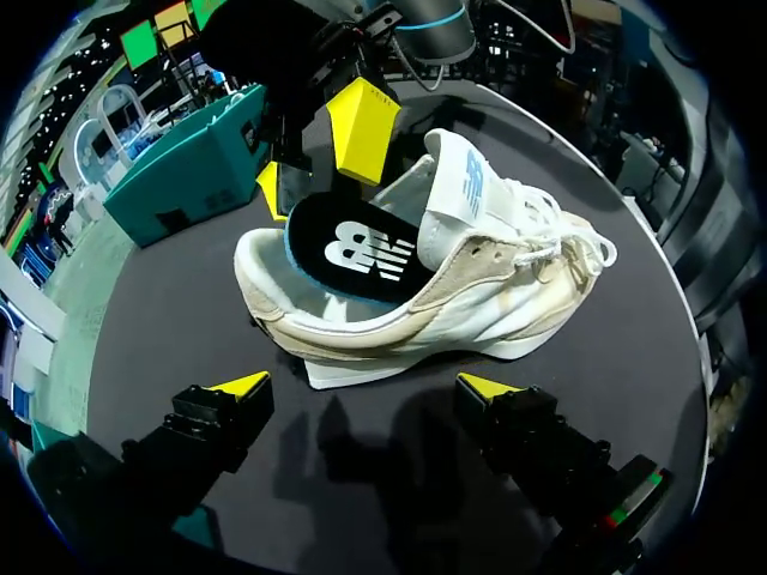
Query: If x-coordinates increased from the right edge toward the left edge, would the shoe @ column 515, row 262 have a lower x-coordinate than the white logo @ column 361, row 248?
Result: yes
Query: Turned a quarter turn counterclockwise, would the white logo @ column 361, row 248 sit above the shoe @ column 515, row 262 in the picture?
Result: no
